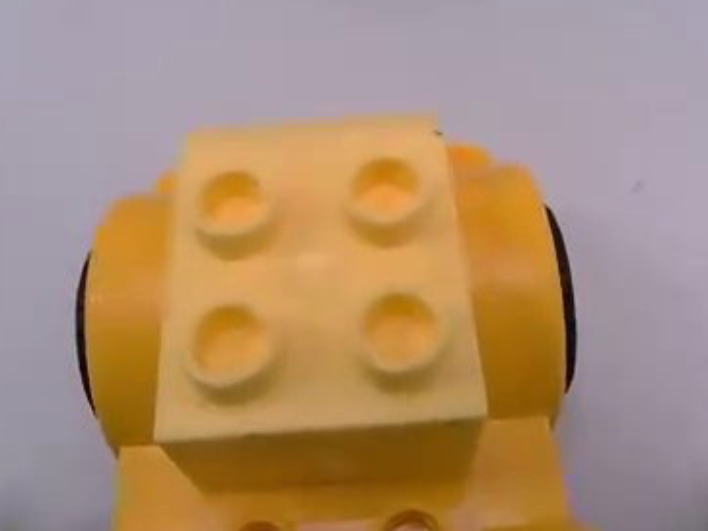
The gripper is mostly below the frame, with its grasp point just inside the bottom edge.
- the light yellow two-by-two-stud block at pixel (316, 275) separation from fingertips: 3.4cm
